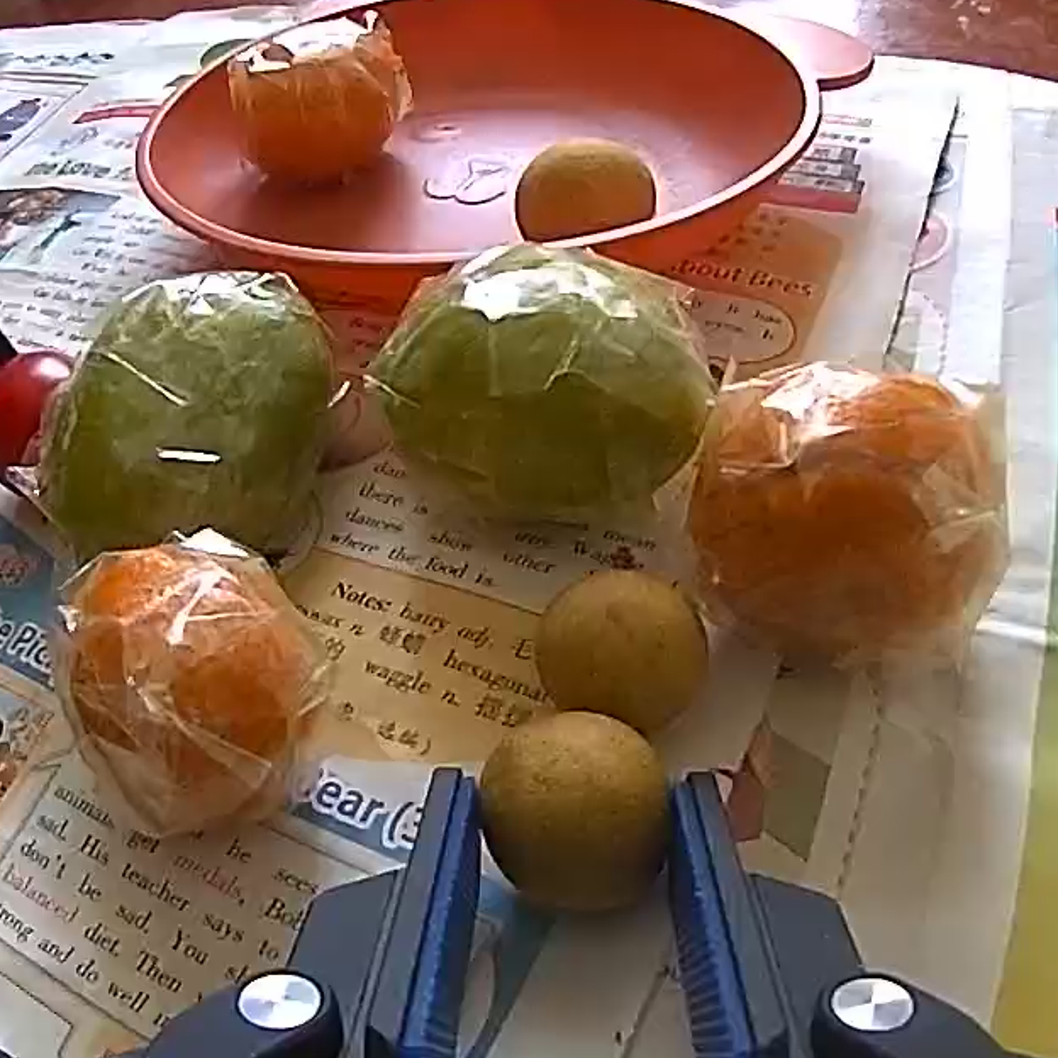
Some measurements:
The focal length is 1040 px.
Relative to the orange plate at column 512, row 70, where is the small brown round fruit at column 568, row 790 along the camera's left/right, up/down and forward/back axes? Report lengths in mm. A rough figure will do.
Right: 15 mm, then down: 156 mm, then back: 143 mm.
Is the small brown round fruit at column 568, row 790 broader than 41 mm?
No.
